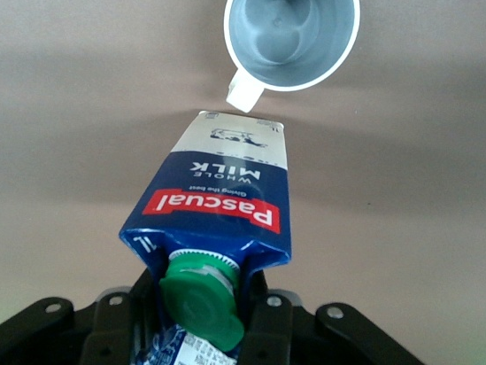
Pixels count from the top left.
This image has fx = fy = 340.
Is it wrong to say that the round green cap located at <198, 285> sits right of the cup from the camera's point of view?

yes

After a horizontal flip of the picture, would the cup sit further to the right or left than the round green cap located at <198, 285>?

left

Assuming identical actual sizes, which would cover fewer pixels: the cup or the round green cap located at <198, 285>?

the cup

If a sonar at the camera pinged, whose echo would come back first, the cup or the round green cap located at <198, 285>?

the round green cap

